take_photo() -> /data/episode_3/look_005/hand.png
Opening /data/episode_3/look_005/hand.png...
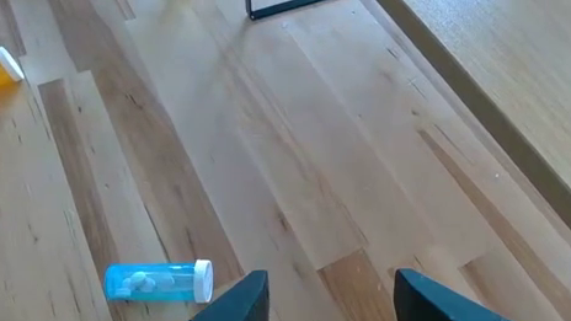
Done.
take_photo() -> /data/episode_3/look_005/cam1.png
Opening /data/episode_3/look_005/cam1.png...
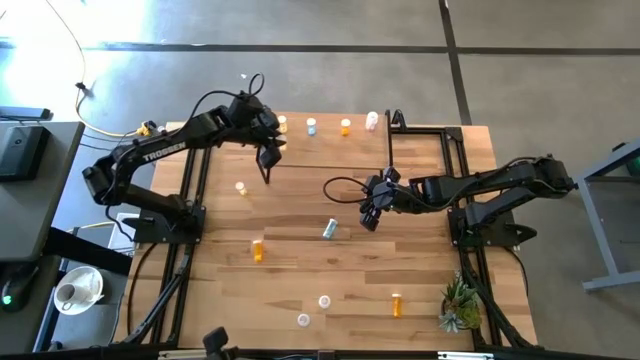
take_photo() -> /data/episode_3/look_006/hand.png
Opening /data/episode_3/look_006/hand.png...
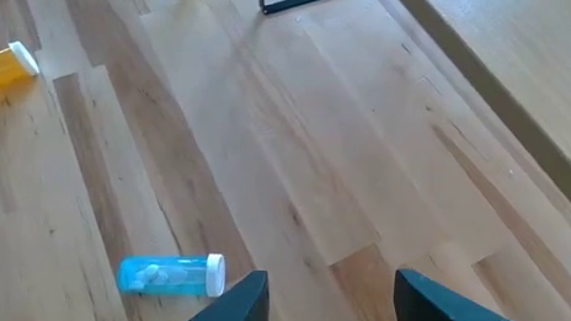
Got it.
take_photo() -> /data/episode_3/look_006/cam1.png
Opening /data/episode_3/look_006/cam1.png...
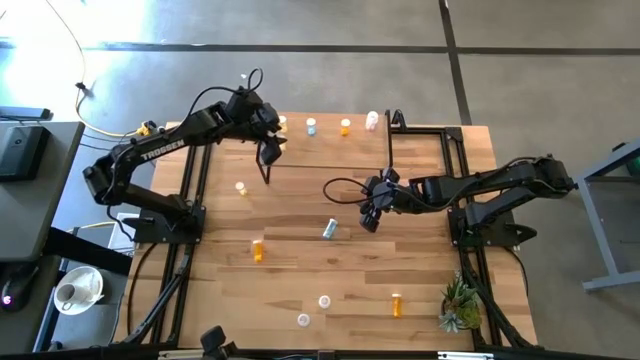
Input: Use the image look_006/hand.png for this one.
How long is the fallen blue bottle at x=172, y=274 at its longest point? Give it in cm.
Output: approx. 6.7 cm
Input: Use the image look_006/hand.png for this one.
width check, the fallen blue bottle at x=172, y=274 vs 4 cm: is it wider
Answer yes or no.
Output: no
